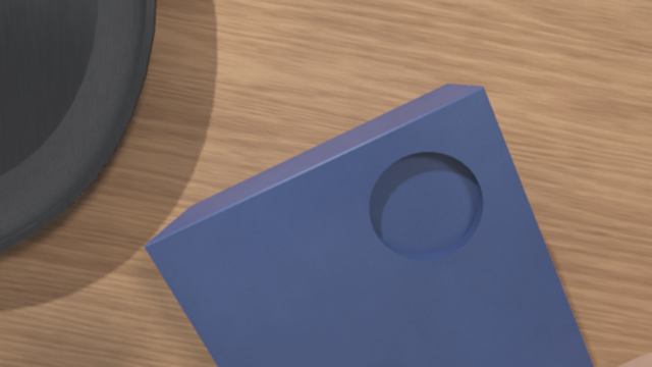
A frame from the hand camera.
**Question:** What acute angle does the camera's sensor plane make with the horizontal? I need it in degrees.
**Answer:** 14

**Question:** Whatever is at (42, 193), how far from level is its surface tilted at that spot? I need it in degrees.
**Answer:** 23

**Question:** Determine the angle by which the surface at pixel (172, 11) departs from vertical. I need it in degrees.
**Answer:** 90

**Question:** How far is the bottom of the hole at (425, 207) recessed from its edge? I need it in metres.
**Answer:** 0.004

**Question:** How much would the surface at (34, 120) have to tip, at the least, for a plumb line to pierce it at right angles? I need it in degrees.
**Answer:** 0

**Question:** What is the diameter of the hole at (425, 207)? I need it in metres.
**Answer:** 0.035

